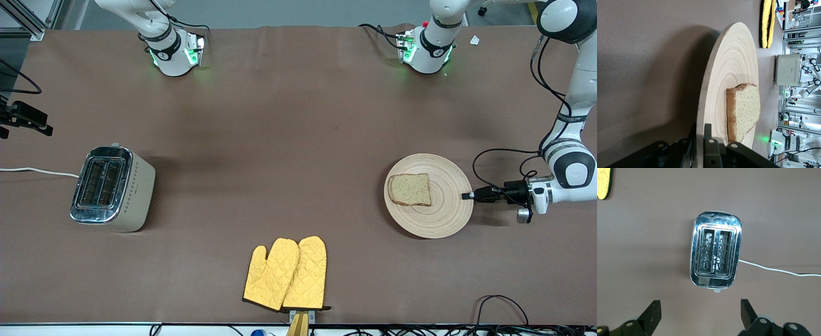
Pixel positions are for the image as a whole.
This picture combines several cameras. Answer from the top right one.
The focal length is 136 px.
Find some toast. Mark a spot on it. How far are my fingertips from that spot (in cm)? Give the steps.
Where the fingertips would meet: pixel (701, 136), depth ≈ 16.4 cm
Toast: pixel (744, 108), depth ≈ 28.3 cm
Ahead = object depth - fingertip depth = 28.3 - 16.4 = 11.9 cm
Right of the fingertips ≈ 8.2 cm
Down from the fingertips ≈ -1.4 cm
Total distance = √(ahead² + right² + down²) = √(11.9² + 8.2² + (-1.4)²) = 14.5 cm
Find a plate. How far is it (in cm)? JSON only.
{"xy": [733, 62], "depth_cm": 25.7}
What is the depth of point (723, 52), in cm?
20.4
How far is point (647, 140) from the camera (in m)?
0.139
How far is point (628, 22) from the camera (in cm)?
11.6
